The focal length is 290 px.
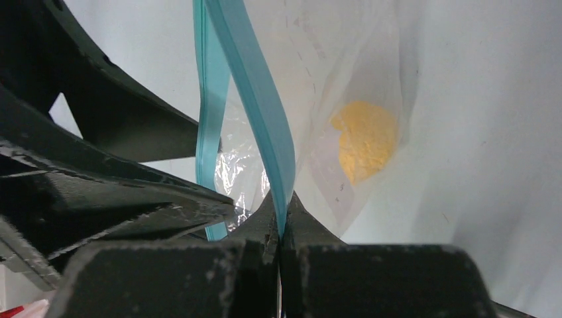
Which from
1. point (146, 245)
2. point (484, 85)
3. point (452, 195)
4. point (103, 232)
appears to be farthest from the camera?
point (452, 195)

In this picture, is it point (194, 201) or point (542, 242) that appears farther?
point (542, 242)

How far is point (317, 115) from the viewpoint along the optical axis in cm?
35.0

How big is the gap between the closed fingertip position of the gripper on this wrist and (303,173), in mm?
224

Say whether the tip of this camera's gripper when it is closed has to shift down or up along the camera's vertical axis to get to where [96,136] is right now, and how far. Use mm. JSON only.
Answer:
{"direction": "up", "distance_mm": 31}

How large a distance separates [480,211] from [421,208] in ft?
0.200

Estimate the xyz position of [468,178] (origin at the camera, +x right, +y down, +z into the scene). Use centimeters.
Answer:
(20.7, 2.0, 31.5)

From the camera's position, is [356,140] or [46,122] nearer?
[46,122]

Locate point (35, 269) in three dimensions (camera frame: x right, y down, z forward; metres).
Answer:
(-0.102, 0.045, 0.116)

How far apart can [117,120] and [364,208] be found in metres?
0.293

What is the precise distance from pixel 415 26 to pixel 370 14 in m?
0.052

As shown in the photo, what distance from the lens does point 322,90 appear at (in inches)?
13.69

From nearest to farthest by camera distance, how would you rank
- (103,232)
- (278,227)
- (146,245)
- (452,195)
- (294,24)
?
(146,245)
(278,227)
(103,232)
(452,195)
(294,24)

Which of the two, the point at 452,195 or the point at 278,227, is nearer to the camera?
the point at 278,227

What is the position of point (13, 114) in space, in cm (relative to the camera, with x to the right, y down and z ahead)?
(-8.2, -1.4, 8.6)

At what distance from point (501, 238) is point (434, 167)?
10.5 centimetres

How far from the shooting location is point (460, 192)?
320 millimetres

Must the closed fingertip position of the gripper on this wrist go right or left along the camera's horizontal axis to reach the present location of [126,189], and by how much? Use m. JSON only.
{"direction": "left", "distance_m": 0.065}

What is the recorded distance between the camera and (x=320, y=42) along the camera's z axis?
34.3 cm

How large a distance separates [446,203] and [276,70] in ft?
0.834

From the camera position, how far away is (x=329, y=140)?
356 millimetres

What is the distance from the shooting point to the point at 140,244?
0.035 m

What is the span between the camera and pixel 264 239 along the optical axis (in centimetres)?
8.1

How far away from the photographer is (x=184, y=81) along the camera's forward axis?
0.417 m

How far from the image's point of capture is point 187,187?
5.25 inches

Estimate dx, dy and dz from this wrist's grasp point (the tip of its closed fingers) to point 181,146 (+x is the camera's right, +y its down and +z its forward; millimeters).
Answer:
(-66, -26, 36)

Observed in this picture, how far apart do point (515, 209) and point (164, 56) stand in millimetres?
488
